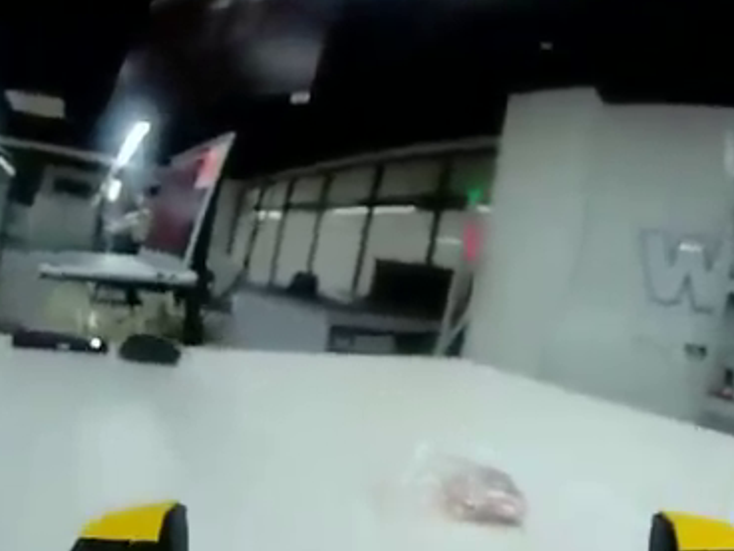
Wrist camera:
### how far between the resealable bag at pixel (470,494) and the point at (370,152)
465.6 cm

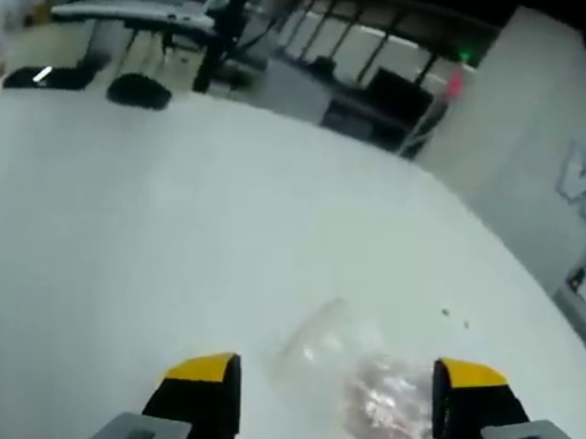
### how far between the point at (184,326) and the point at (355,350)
11.6 cm

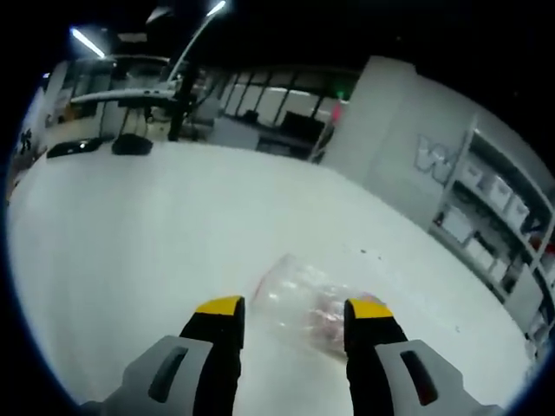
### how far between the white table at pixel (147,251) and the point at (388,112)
271.3 cm

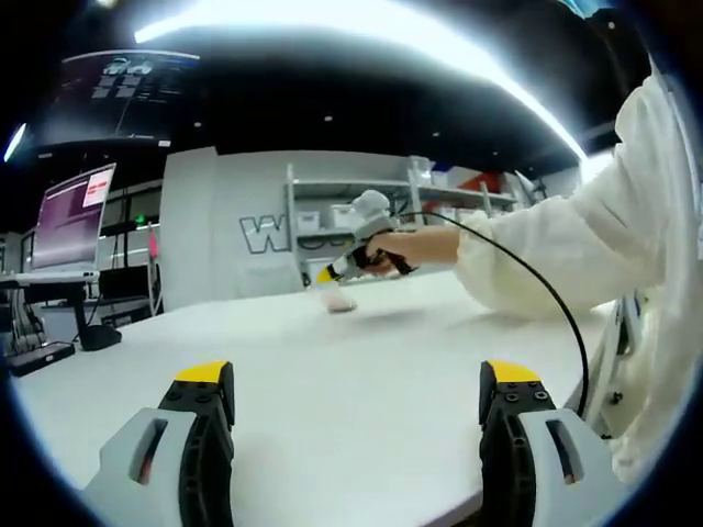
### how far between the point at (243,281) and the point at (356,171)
272.0 cm

